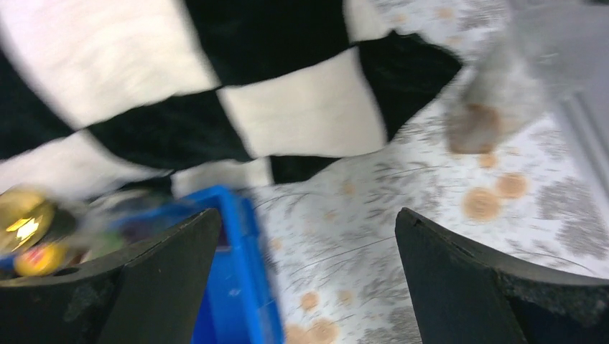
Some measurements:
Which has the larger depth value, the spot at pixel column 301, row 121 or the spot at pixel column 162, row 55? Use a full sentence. As for the spot at pixel column 301, row 121 and the spot at pixel column 162, row 55, the farther away is the spot at pixel column 301, row 121.
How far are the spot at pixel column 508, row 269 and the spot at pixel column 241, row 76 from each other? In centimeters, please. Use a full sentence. Taking depth into account, the spot at pixel column 508, row 269 and the spot at pixel column 241, row 76 are 24 centimetres apart.
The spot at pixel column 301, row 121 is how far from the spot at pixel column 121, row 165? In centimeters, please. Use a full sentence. The Euclidean distance from the spot at pixel column 121, row 165 to the spot at pixel column 301, row 121 measures 21 centimetres.
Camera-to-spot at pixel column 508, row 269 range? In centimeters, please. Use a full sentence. The spot at pixel column 508, row 269 sits 7 centimetres from the camera.
